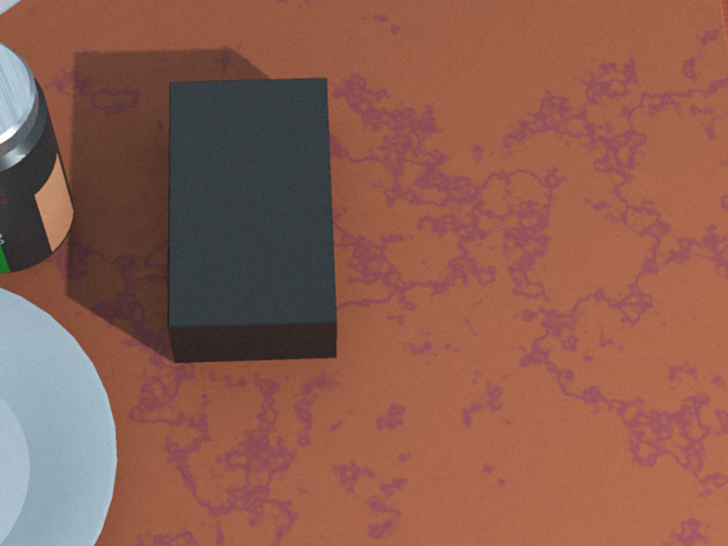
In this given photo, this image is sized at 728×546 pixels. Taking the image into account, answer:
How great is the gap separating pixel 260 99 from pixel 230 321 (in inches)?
5.02

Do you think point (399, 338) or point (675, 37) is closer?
point (399, 338)

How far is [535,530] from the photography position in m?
0.832

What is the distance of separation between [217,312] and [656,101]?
11.11 inches

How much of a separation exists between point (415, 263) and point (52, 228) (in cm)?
18.8

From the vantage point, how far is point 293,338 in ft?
2.777

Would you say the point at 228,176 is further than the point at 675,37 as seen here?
No

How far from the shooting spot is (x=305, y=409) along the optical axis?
0.858 m

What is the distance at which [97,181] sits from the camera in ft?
3.002

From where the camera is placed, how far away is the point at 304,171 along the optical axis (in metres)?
0.869

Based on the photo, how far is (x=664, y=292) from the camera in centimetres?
89.2

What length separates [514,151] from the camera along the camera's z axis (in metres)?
0.928

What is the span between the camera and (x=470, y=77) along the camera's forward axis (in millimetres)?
949

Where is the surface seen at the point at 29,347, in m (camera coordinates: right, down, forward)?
(-0.167, 0.037, 0.855)

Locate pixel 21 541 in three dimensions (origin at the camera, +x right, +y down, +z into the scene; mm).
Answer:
(-163, 128, 817)

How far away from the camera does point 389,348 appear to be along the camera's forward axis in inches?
34.42

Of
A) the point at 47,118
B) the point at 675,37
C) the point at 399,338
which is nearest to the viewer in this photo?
the point at 47,118

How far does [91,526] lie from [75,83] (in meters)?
0.262

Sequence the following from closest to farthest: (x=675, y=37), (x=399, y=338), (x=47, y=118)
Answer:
(x=47, y=118) → (x=399, y=338) → (x=675, y=37)

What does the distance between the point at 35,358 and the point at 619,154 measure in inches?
12.95

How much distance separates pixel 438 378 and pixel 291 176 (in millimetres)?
126

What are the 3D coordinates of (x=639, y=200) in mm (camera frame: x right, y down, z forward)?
(147, -39, 916)
